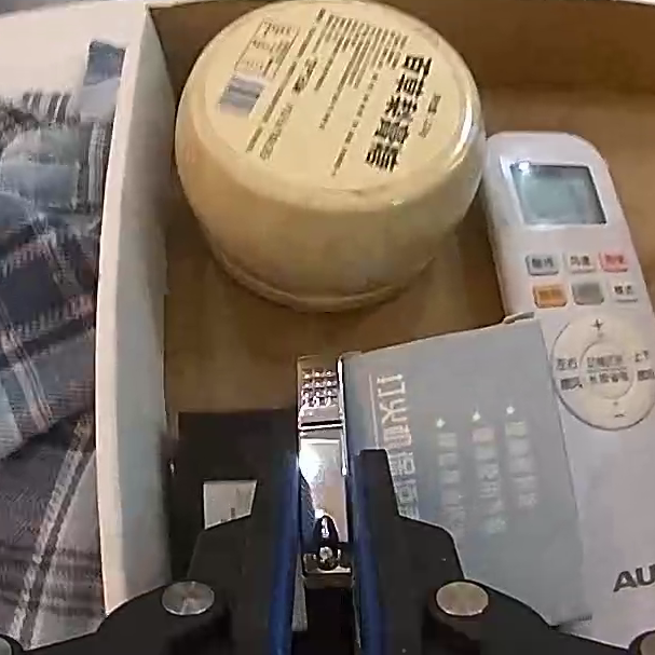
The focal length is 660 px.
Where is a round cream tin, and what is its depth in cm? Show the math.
Location: (331, 148)
Edge pixels: (174, 153), (480, 153)
Span in the image = 480 - 174 = 306 px
Physical span ~ 6.6 cm
Distance from the camera = focal length * physical span / span in the image = 660 * 6.6 / 306 = 14.2 cm
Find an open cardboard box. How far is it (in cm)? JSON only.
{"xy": [132, 240], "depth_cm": 13.7}
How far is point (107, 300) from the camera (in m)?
0.122
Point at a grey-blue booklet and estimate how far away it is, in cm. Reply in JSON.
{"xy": [466, 434], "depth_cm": 12.8}
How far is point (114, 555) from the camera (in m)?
0.101
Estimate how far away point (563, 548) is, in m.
0.113
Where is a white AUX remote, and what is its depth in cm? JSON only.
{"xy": [596, 348], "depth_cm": 14.9}
